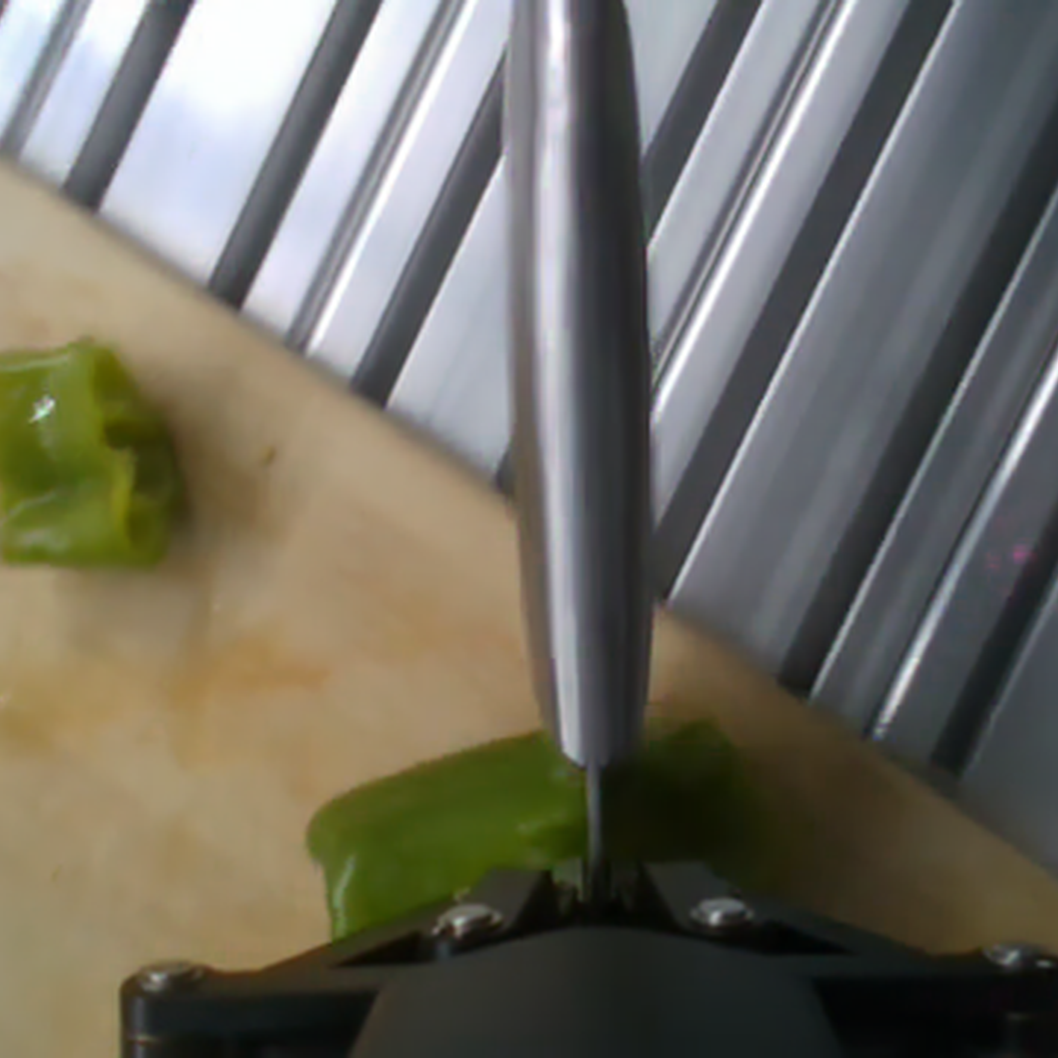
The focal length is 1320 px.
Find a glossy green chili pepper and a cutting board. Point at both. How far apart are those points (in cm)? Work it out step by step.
Glossy green chili pepper: at (74, 439), depth: about 27.0 cm
Cutting board: at (10, 759), depth: about 29.4 cm
Offset across the image: about 7.3 cm
Depth offset = 29.4 - 27.0 = 2.4 cm
Straight-line distance = sqrt(offset across the image^2 + depth offset^2) = sqrt(7.3^2 + 2.4^2) = 7.7 cm
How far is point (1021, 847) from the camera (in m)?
0.306
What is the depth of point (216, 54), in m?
0.310
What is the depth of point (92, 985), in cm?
29.5
